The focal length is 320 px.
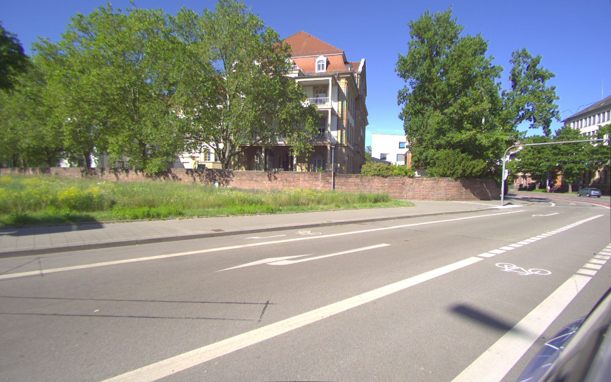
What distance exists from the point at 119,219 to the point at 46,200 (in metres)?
2.47

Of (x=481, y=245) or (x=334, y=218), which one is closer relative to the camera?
(x=481, y=245)

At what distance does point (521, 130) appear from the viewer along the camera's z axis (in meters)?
32.6

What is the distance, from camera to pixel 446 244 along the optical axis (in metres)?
8.39

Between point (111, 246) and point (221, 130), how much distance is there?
2776 centimetres

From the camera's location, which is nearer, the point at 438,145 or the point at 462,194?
the point at 462,194

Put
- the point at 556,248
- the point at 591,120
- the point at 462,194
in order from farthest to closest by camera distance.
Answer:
the point at 591,120, the point at 462,194, the point at 556,248

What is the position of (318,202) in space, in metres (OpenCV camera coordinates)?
(1.01, 0.84, 18.65)

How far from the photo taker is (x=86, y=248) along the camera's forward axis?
24.0 feet

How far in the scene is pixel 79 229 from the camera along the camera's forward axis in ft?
28.6

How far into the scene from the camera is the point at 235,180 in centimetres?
3221

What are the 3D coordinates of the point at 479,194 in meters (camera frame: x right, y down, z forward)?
(19.14, 0.75, 33.99)

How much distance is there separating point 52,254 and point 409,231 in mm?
9910

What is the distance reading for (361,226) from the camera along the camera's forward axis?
39.8 feet

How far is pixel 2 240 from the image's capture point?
7.24 m

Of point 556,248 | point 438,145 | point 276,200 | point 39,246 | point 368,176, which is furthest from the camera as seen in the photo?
point 438,145

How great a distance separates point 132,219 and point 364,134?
5958 cm

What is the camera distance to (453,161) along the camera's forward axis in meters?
31.4

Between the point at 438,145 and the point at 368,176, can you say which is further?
the point at 438,145

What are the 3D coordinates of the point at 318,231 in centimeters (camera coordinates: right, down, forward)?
(58, 143, 1055)

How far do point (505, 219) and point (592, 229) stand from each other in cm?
339

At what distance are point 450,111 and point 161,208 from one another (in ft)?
99.2

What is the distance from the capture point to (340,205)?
17716 millimetres
